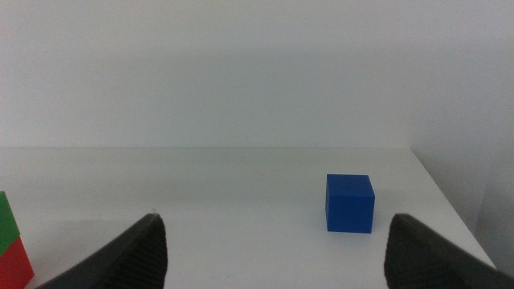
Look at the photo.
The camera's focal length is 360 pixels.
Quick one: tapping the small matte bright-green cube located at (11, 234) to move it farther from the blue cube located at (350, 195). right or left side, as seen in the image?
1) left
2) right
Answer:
2
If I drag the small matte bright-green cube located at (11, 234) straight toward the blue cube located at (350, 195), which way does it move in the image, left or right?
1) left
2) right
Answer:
2
